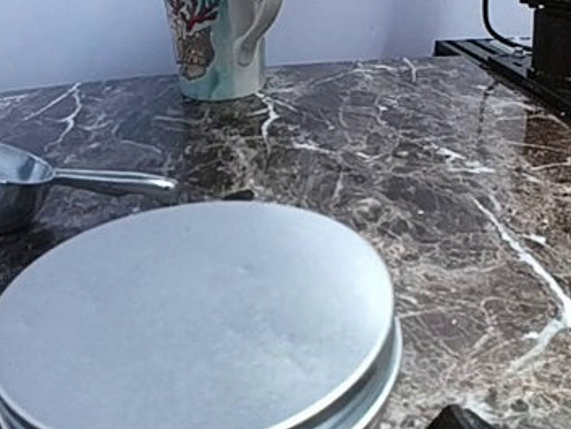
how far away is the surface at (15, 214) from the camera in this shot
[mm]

Around 251 millimetres.

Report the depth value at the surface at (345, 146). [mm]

Around 355 millimetres.

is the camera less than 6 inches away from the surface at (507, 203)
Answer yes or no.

No.

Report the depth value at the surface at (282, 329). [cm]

About 9.6 centimetres from the camera.

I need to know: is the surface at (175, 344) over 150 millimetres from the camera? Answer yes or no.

No.

